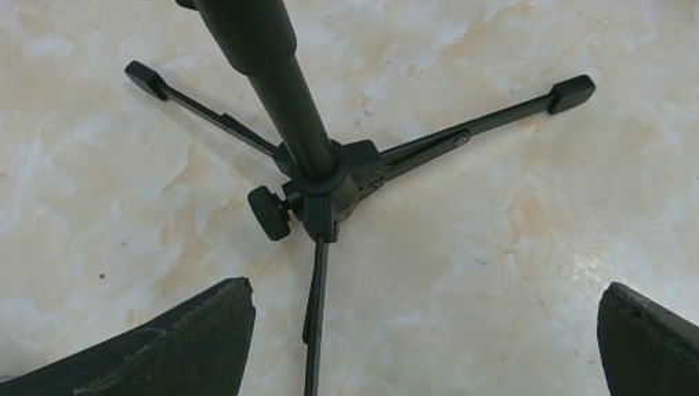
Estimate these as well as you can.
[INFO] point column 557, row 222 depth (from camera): 0.246 meters
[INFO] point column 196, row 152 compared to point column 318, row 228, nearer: point column 318, row 228
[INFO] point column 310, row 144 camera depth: 0.195 meters
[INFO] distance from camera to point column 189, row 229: 0.271 meters
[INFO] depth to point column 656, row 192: 0.243 meters
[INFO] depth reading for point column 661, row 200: 0.242 meters
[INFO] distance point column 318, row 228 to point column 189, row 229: 0.075 meters
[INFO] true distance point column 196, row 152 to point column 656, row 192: 0.207 meters
